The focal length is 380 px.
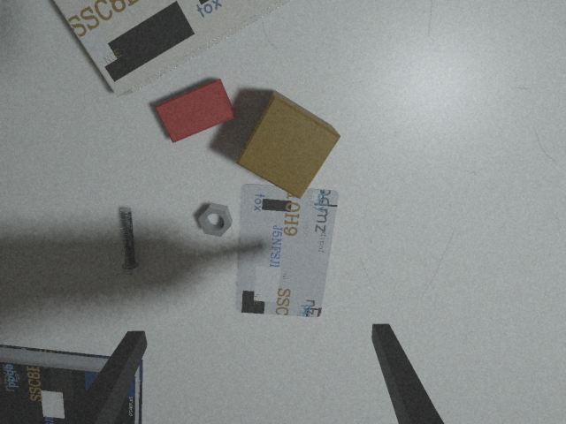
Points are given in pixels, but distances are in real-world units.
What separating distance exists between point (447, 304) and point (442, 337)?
0.087ft

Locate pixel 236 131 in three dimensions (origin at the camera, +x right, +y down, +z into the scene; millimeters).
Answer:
(-24, -43, 198)

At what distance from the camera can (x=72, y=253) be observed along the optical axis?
224mm

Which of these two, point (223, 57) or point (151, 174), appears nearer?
point (223, 57)

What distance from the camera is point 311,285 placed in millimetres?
233

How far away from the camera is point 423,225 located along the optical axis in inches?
8.65

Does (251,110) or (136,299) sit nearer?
(251,110)

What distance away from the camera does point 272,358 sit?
10.03 inches

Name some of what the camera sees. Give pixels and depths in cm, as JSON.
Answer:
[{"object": "cube", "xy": [287, 145], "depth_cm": 16.7}, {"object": "book", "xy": [55, 385], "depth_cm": 24.1}, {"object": "nut", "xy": [211, 227], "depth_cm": 21.3}, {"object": "block", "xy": [195, 110], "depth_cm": 18.3}, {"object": "bolt", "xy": [128, 243], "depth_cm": 21.4}, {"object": "card", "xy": [284, 250], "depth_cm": 22.4}]

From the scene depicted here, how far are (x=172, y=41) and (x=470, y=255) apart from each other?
0.20 meters

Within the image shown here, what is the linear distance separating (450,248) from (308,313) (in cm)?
9.6

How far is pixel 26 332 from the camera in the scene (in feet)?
0.80

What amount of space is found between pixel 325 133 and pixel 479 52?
0.303 feet

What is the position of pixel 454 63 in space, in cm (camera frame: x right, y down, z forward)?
(8.5, -7.4, 18.7)

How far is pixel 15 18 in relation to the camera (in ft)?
0.58

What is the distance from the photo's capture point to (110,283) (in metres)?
0.23

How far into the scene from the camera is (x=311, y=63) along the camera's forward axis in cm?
18.7

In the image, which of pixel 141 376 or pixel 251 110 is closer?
pixel 251 110
